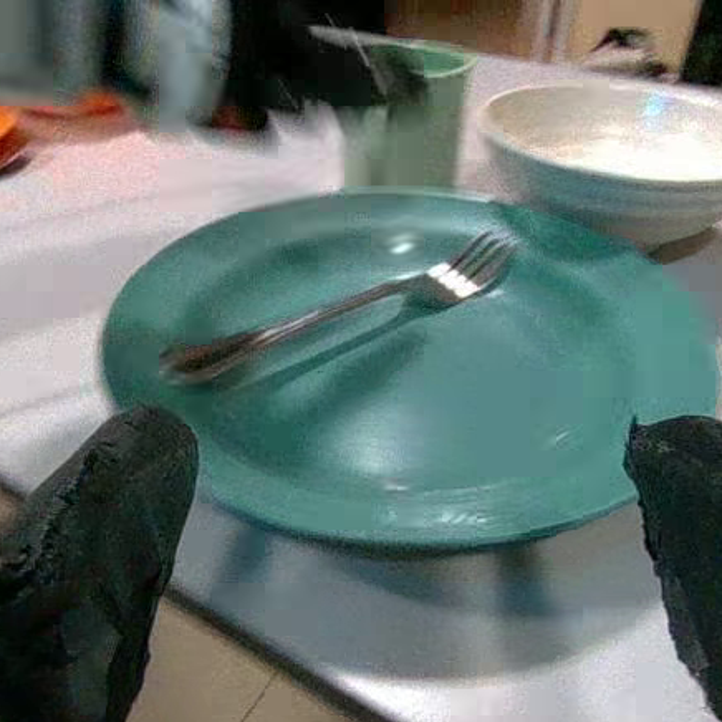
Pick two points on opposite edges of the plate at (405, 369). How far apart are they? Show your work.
True size ≈ 21.4 cm
Edge pixels: (105, 369), (716, 369)
Size in the image = 716 − 105 = 611 px
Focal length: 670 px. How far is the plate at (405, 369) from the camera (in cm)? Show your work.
Distance = focal length × true size ÷ size in the image = 670 × 21.4 ÷ 611 = 23.5 cm
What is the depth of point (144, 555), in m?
0.080
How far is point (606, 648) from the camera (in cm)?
18.6
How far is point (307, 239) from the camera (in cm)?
32.2
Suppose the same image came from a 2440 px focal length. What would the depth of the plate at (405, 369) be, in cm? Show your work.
Distance = focal length × true size ÷ size in the image = 2440 × 21.4 ÷ 611 = 85.5 cm
